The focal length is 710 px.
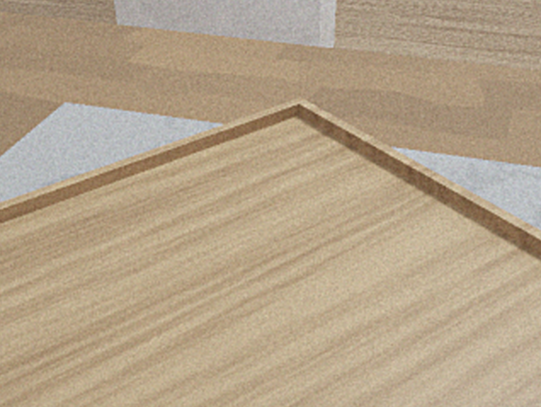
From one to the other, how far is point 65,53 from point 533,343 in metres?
0.427

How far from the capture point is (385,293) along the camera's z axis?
12.65 inches

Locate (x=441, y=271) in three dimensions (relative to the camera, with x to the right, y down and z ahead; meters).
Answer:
(0.081, 0.032, 0.334)

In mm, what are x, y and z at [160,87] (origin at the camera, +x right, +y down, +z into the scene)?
(-79, -82, 516)

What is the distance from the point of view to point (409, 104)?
19.25 inches

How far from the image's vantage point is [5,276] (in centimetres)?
33.3

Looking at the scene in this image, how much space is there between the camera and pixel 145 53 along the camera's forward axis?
56.9cm

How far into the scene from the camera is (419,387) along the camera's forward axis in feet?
0.900

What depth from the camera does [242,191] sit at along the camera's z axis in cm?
39.4

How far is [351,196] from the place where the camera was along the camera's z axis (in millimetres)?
389

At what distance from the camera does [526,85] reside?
511 mm

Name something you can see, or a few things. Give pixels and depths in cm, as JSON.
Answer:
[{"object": "tray", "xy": [250, 336], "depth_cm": 29.9}]
